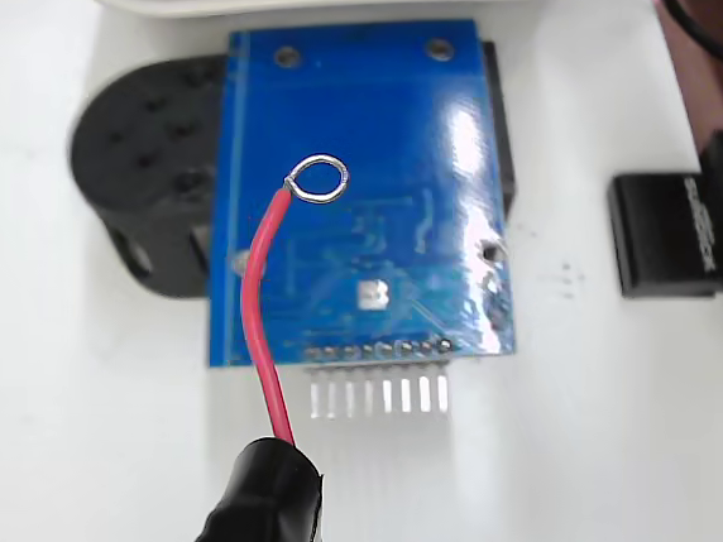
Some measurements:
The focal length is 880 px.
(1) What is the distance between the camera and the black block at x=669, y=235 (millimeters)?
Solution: 318 millimeters
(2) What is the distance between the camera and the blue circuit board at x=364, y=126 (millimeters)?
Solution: 271 millimeters
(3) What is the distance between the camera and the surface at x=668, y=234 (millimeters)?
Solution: 318 millimeters
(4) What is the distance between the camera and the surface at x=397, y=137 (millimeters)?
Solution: 269 millimeters
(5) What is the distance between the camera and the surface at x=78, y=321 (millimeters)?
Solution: 327 millimeters
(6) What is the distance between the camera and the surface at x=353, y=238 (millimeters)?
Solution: 255 millimeters
